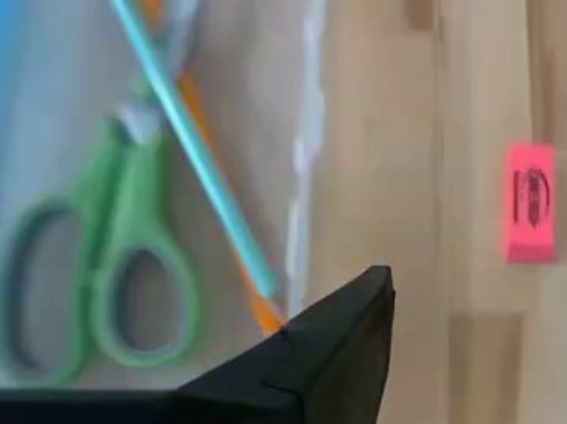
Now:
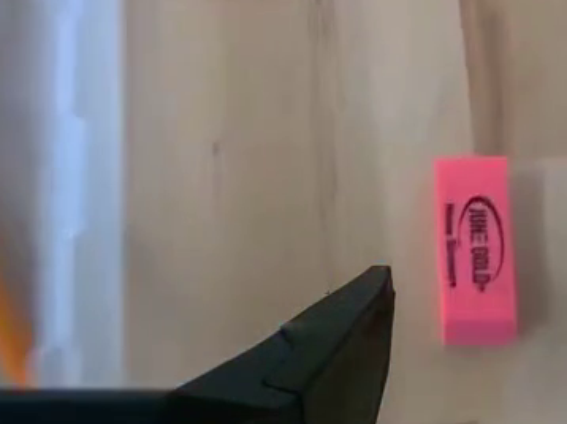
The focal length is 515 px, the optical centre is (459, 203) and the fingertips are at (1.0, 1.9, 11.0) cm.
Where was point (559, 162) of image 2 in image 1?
out of view
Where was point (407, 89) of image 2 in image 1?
[493, 99]
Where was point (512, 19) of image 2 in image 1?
[560, 63]
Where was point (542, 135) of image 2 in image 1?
out of view
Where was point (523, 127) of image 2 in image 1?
[564, 129]
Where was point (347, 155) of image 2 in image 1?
[452, 136]
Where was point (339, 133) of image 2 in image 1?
[448, 123]
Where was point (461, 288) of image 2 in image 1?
[521, 224]
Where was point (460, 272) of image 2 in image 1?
[521, 214]
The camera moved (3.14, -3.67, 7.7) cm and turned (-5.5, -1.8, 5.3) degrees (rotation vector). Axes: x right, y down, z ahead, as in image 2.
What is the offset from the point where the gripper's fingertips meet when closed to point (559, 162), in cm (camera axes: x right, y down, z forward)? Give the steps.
Match in image 1: out of view, so can't triangulate
Depth by eye ≈ 14.3 cm
Right of the camera = (x − centre x) × depth ÷ focal length = (559 − 459) × 14.3 ÷ 515 = 2.8 cm
Down from the camera = (y − centre y) × depth ÷ focal length = (162 − 203) × 14.3 ÷ 515 = -1.1 cm
Offset = (right, down, depth) − fingertips = (2.8, -1.1, 14.3) − (1.0, 1.9, 11.0) = (1.8, -3.0, 3.3) cm
Would closing now pinch that exact spot? no
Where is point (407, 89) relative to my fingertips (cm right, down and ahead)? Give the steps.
Match in image 1: (493, 99)
Lens distortion: small
With the camera's turn undone = (493, 99) rotated by (5.5, 1.8, -5.3) degrees = (498, 43)
Disparity in x = 498 − 407 = 91 px
Pixels from centre = 498 − 459 = 39 px
Depth = (focal length × move right − pixels from centre × move ahead) ÷ disparity = (515 × 3.14 − 39 × 7.7) ÷ 91 = (1617.1 − 300.3) ÷ 91 = 1316.8 ÷ 91 = 14.5 cm
Right of the camera = (x − centre x) × depth ÷ focal length = (407 − 459) × 14.5 ÷ 515 = -1.5 cm
Down from the camera = (y − centre y) × depth ÷ focal length = (89 − 203) × 14.5 ÷ 515 = -3.2 cm
Offset = (right, down, depth) − fingertips = (-1.5, -3.2, 14.5) − (1.0, 1.9, 11.0) = (-2.5, -5.1, 3.5) cm
Would closing now pinch that exact spot? no
